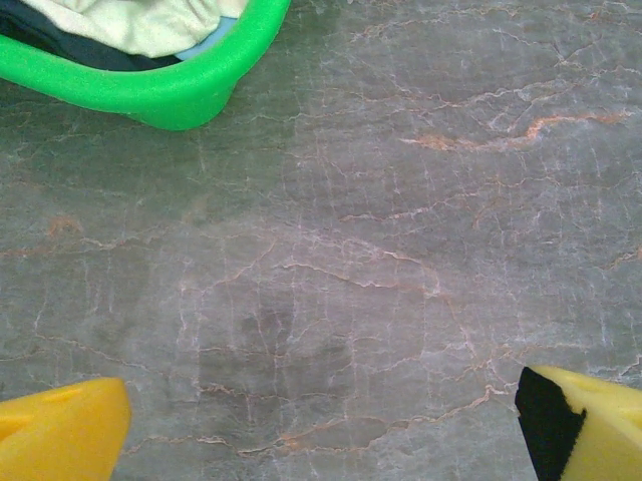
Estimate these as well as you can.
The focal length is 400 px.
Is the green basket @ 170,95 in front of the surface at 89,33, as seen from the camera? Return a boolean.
True
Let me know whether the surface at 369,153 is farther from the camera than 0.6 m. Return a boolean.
False
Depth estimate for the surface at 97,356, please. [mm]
215 mm.
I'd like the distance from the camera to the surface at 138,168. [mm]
239 mm.
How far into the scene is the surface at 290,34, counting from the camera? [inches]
10.7 in.
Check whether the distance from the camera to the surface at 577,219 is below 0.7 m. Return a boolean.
True
